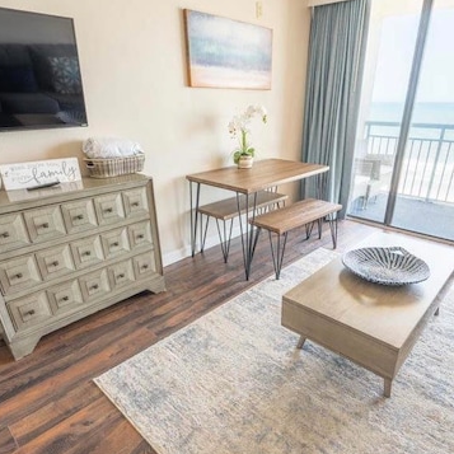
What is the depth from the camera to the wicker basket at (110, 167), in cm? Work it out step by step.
Edges: (85, 168), (144, 163)
True span across the view ≈ 37.4 cm
Span in pixels = √((144 - 85)² + (168 - 163)²) = 59 px
Focal length ≈ 310 px
Depth = focal length × true span / span in pixels = 310 × 37.4 / 59 = 196.5 cm
